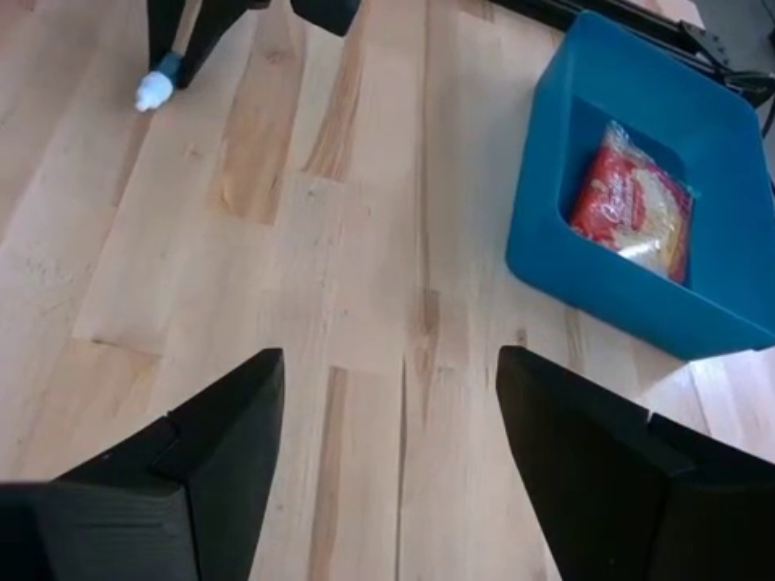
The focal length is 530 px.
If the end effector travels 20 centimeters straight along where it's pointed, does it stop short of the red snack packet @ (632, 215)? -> Yep
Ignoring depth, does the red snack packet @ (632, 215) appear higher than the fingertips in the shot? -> Yep
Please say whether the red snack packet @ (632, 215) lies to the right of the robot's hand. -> Yep
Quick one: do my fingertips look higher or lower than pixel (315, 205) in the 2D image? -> Lower
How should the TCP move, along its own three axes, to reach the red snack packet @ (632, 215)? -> Right 20.4 centimeters; down 3.4 centimeters; forward 30.2 centimeters
